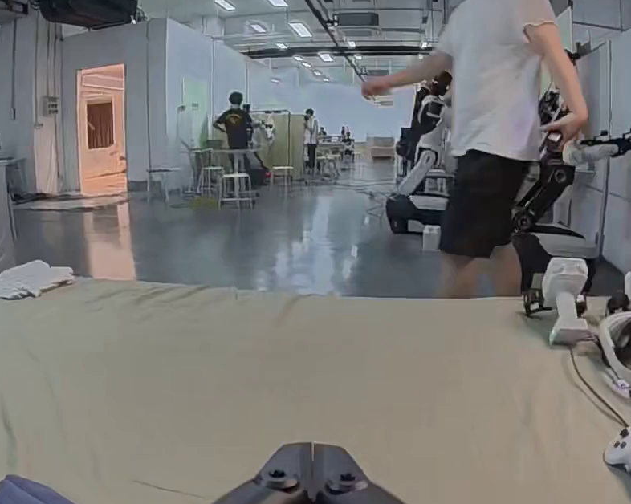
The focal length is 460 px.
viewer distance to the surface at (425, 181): 4.2 metres.
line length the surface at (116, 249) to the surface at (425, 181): 2.9 metres.
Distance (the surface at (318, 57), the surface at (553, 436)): 7.3 metres.
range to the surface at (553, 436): 0.6 metres.
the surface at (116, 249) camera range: 3.9 metres.
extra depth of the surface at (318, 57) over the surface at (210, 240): 2.8 metres.
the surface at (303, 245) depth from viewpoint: 3.9 metres.
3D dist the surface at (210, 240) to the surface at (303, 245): 0.9 metres.
